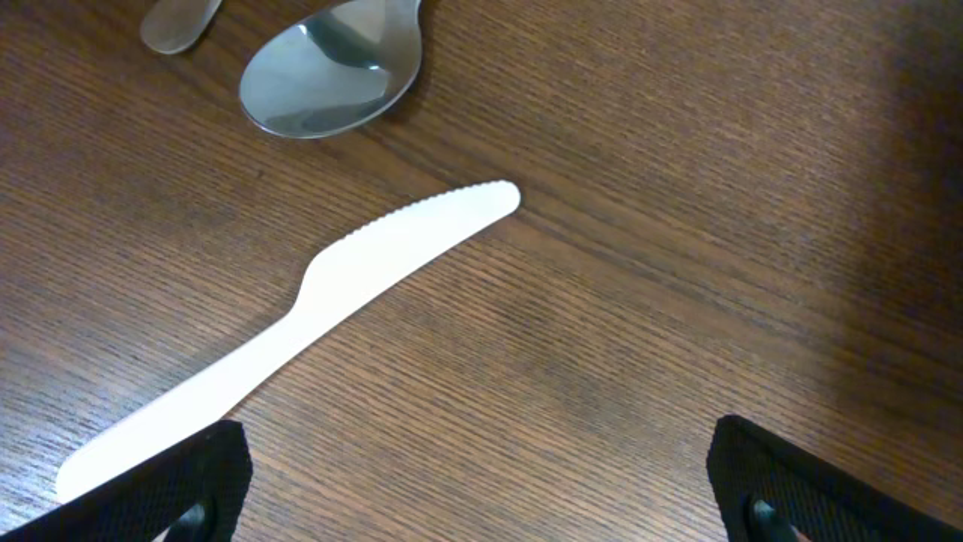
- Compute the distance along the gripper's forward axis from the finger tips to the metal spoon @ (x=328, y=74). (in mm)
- 90 millimetres
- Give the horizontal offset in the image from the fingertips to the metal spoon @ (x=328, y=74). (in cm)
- 4.7 centimetres left
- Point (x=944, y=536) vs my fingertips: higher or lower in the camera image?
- lower
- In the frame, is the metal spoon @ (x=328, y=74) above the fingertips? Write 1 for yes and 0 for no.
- 1
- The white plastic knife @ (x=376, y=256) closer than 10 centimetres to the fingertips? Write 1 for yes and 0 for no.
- 1
